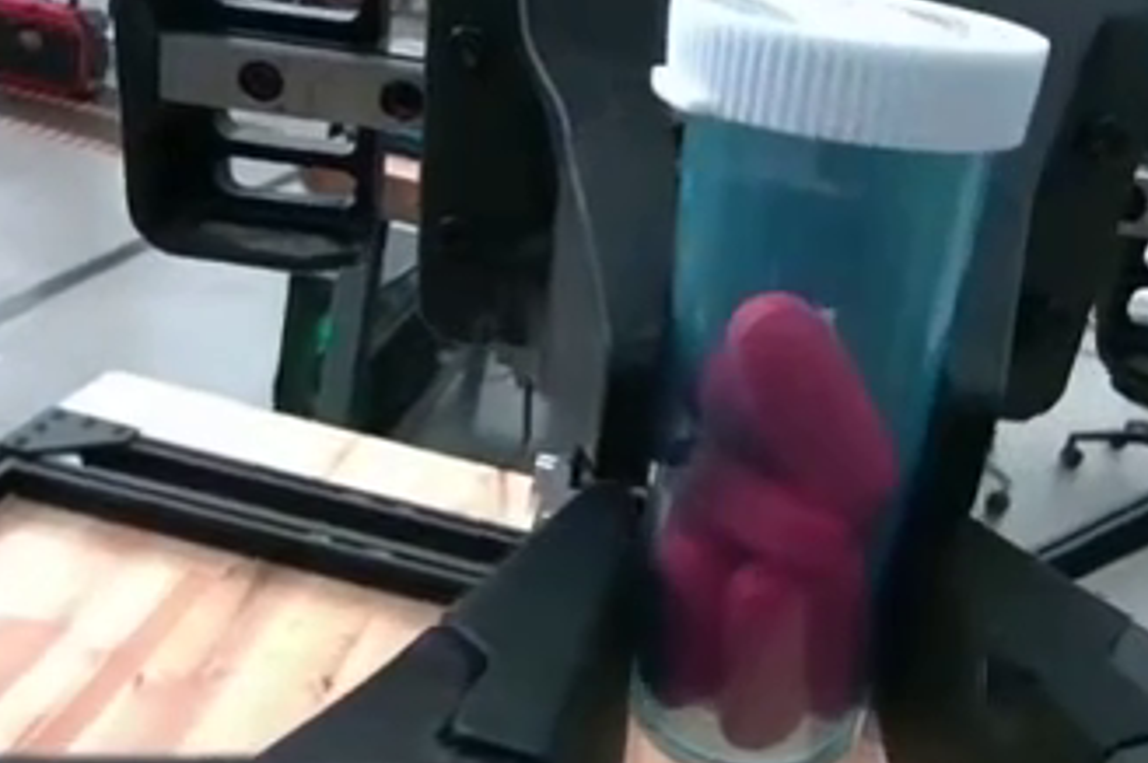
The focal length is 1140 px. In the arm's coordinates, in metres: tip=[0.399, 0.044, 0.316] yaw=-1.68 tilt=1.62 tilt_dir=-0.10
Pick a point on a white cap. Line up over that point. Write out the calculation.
White cap: pixel (806, 57)
Where the gripper would land: below the image
Offset right in the image ≈ -0.009 m
Offset up in the image ≈ -0.018 m (measured in the arm's xy plane; from this camera angle, the point appears above the landing spot)
Image right, in the arm's axes = (cos(yaw), sin(yaw)) = (cos(-1.68), sin(-1.68)) = (-0.109, -0.994)
Image up, in the arm's axes = (-sin(yaw), cos(yaw)) = (0.994, -0.109)
Move = offset right * image right + offset up * image up = -0.009 * (-0.109, -0.994) + (-0.018) * (0.994, -0.109) = (-0.017, 0.011) m
Goal = tip + move = (0.399, 0.044) + (-0.017, 0.011) = (0.382, 0.055) m
Distance to move = sqrt((-0.017)^2 + 0.011^2) = 0.02025 m
Already lined up (within 0.02 m)? 0.02025 >= 0.02, so no
